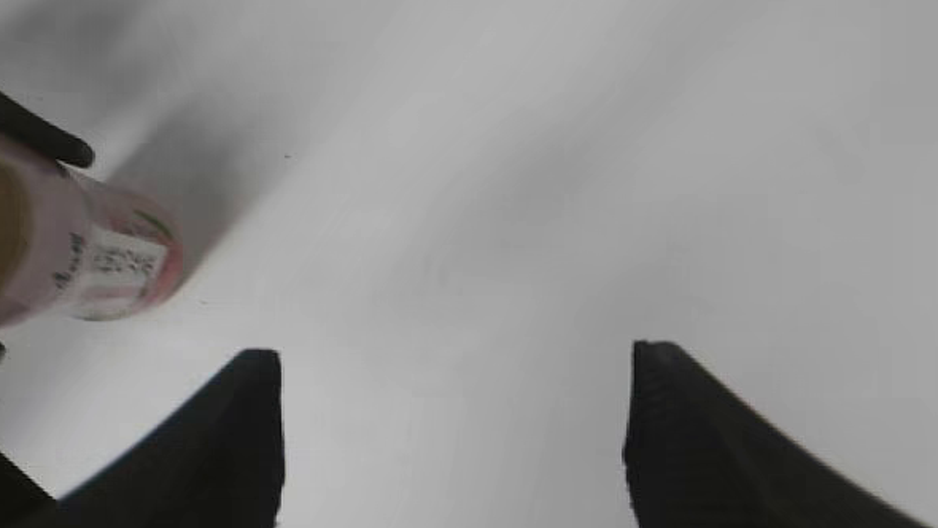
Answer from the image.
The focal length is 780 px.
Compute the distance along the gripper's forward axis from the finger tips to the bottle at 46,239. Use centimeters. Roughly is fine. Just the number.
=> 12
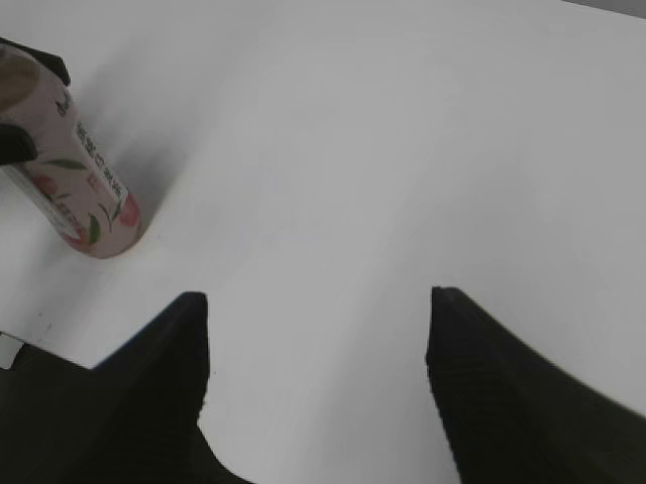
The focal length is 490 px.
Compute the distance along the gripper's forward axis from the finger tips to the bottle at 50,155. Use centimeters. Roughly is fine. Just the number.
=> 21
